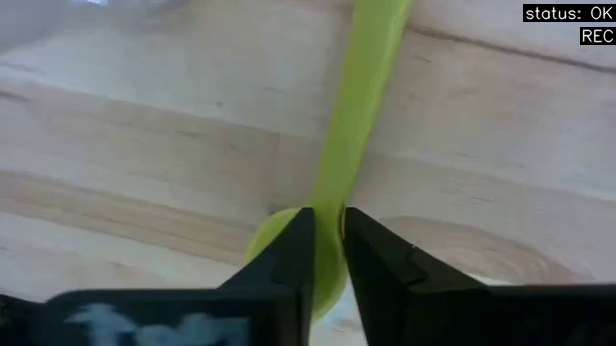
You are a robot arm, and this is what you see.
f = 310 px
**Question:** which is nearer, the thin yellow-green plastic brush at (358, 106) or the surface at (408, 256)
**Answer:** The surface at (408, 256), by the look of it.

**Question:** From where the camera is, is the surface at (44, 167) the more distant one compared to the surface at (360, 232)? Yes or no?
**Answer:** Yes.

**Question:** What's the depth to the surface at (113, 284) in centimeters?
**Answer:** Roughly 16.6 cm from the viewpoint.

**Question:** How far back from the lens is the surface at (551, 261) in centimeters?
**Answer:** I'd estimate 11.6 cm.

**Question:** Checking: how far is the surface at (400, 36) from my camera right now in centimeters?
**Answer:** Approximately 8.8 cm.

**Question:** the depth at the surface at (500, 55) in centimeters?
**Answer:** Its depth is about 8.7 cm.

